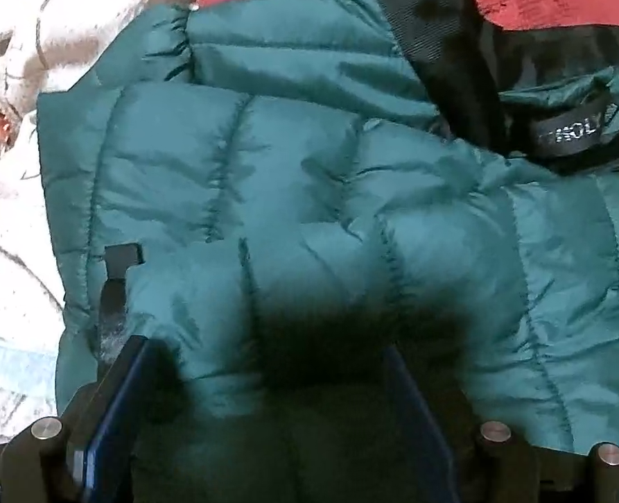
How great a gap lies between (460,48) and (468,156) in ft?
0.14

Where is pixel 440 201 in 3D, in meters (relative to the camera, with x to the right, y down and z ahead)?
(0.048, -0.018, 0.152)

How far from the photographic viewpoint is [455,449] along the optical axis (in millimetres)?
73

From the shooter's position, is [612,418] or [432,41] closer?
[612,418]

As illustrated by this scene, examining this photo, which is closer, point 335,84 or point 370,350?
point 370,350

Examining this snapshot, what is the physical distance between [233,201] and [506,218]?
102 millimetres

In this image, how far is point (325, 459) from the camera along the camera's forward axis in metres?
0.12

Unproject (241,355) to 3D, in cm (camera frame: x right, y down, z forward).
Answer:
(-2.1, 3.3, 13.2)

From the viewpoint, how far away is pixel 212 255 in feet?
0.46

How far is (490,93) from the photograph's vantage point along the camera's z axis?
0.16m

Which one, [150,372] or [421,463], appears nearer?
[421,463]

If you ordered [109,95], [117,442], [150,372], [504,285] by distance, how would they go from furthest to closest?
[109,95] > [504,285] > [150,372] > [117,442]

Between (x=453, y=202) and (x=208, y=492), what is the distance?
12.7 centimetres

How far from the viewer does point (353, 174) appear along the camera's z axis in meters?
0.16

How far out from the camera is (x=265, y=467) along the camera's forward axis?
0.384ft

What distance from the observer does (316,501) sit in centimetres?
11.2

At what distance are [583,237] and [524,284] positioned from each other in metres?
0.04

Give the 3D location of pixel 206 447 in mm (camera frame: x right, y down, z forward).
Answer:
(-31, 61, 120)

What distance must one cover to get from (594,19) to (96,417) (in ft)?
0.85

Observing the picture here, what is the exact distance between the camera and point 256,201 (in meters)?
0.16

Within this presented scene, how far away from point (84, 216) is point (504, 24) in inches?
8.24

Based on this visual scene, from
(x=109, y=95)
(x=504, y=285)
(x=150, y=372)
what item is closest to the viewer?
(x=150, y=372)

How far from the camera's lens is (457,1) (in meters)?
0.14
